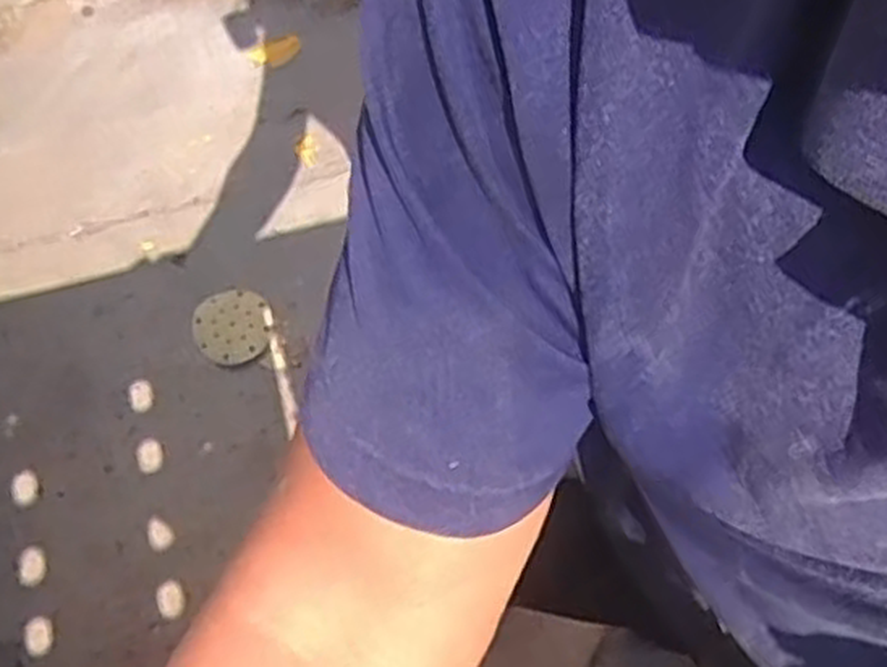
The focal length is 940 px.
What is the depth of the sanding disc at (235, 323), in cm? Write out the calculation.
Endpoints: (231, 289), (231, 367)
Physical size: about 13.4 cm
Size in the image = 367 - 289 = 78 px
Distance = focal length * physical size / size in the image = 940 * 13.4 / 78 = 161.5 cm
